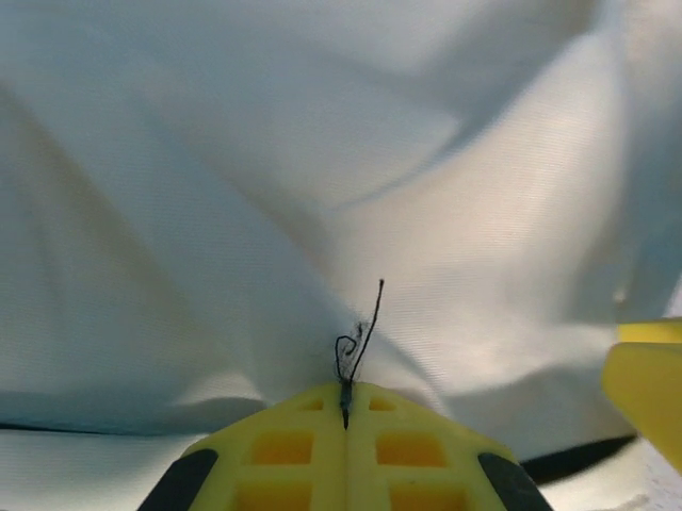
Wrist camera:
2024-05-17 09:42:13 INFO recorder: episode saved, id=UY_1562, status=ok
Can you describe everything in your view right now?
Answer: Pale, softly creased fabric fills most of the view, with light and shadow falling across its folds. At the bottom, yellow gripper fingers with square openings are closed on a thin, dark, curling strand. Another yellow piece shows at the right edge.
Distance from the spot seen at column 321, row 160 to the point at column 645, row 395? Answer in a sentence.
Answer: It comes to 4.0 in.
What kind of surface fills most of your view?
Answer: Pale, wrinkled fabric
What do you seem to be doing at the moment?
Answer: You seem to be pinching a dark thread or cord between your gripper fingers, close to some pale fabric.
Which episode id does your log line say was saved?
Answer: UY_1562
